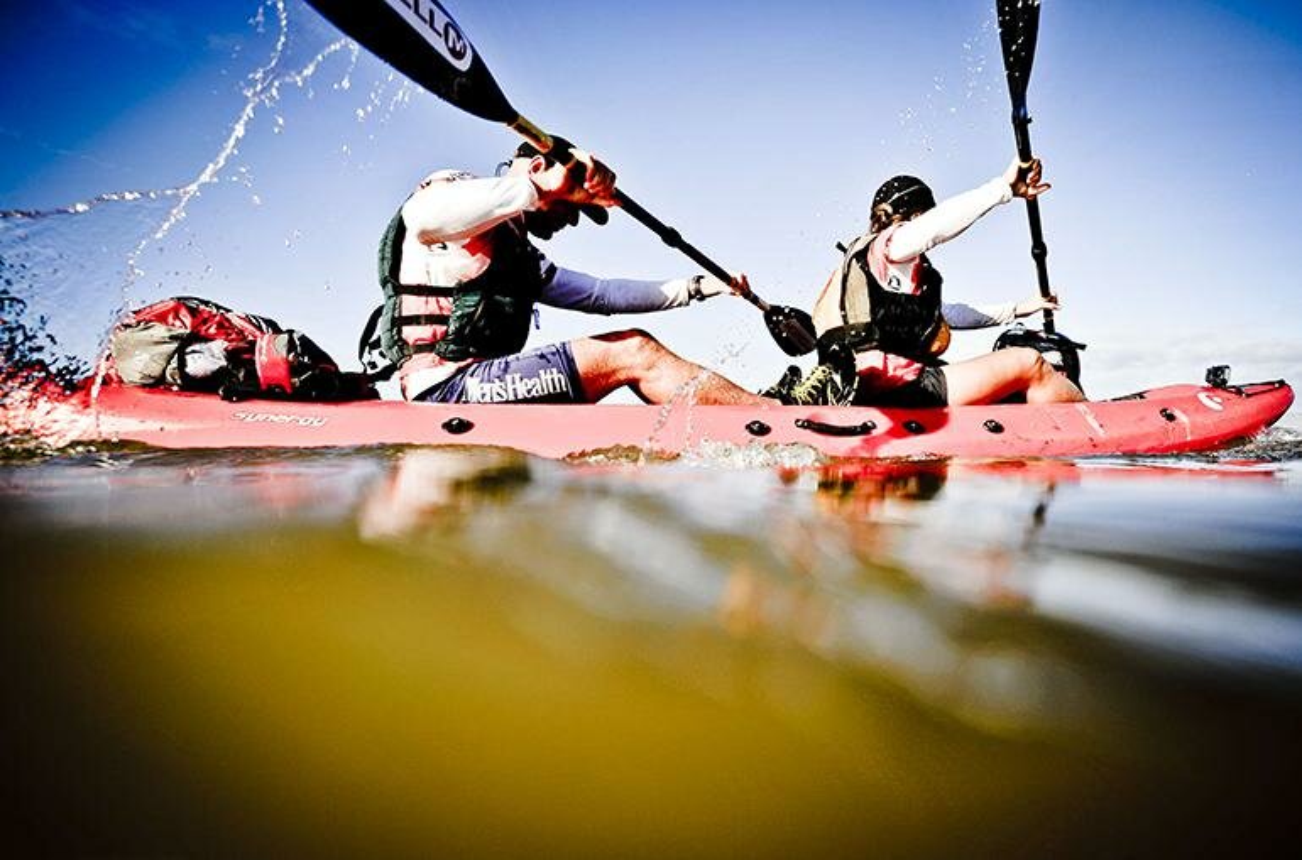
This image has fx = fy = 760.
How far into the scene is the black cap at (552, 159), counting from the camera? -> 227.9 cm.
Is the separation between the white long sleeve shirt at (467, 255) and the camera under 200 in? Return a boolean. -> True
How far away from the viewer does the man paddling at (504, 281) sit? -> 233.0 cm.
